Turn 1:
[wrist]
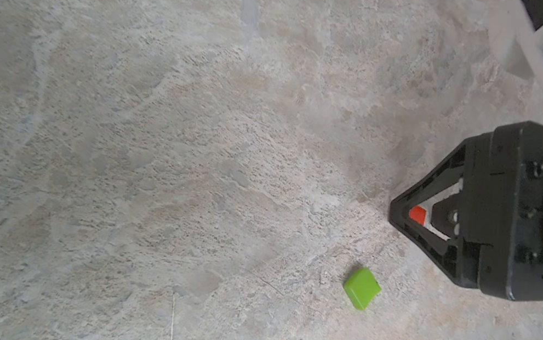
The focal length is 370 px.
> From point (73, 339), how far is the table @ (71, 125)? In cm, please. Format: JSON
{"answer_cm": 8.3}
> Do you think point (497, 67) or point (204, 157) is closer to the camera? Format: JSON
{"answer": "point (204, 157)"}
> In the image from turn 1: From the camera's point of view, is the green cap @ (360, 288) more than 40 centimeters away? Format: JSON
{"answer": false}
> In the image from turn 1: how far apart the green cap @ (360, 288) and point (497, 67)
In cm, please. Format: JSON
{"answer_cm": 21.5}
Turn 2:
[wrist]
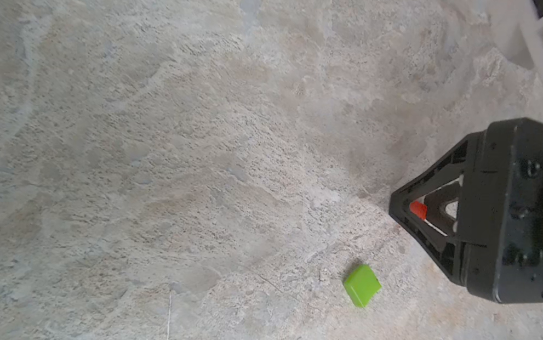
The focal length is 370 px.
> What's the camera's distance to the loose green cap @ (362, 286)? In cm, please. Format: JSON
{"answer_cm": 19.8}
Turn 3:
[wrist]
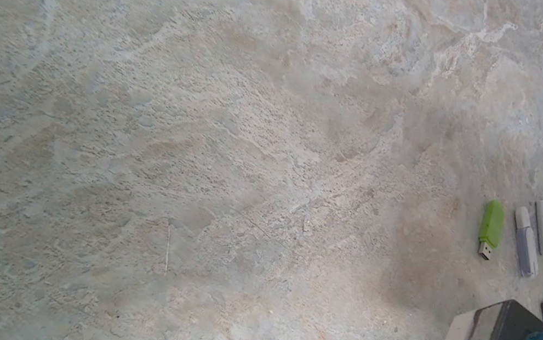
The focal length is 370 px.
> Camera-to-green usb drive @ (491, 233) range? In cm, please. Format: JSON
{"answer_cm": 31.0}
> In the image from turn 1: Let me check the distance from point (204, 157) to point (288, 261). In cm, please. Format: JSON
{"answer_cm": 6.7}
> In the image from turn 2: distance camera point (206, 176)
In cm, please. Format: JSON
{"answer_cm": 17.9}
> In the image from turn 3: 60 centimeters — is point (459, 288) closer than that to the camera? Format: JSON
{"answer": true}
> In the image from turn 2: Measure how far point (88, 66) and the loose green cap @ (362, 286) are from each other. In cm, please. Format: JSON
{"answer_cm": 16.6}
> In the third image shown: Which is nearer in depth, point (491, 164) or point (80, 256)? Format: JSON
{"answer": "point (80, 256)"}
